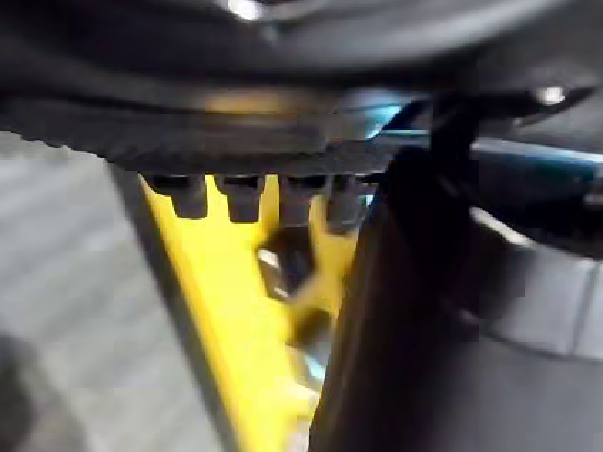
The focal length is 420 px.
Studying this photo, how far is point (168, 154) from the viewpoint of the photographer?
0.222 feet

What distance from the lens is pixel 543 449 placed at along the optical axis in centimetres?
5.2

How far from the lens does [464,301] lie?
49 mm

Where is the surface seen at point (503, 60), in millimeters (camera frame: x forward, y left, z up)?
(48, -21, 17)

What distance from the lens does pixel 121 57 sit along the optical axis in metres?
0.045

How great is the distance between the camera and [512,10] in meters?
0.044

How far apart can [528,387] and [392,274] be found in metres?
0.019

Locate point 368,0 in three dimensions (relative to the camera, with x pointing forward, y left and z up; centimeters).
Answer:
(4.3, -0.6, 2.2)

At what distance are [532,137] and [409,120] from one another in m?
0.016

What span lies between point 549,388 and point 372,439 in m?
0.024

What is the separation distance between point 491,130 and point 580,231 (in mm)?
19

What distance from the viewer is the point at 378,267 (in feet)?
0.194

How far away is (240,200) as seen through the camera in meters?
0.149

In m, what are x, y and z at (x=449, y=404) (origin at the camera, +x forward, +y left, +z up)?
(0.052, -0.018, -0.022)

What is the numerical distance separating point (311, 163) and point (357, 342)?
0.044m

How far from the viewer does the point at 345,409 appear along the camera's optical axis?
0.064 m

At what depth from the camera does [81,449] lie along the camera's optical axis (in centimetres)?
71.6

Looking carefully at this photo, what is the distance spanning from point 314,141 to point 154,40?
0.029 metres
